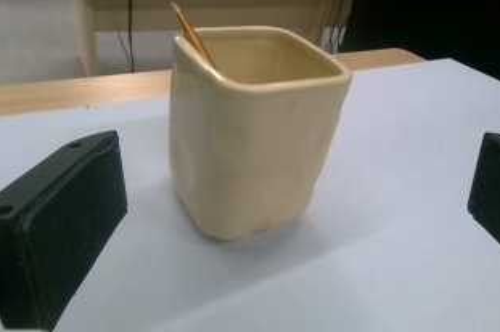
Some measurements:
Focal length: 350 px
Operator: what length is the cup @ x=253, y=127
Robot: 13.9 cm
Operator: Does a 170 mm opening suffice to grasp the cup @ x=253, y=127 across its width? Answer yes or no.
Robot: yes
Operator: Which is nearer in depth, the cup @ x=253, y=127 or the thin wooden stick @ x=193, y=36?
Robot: the cup
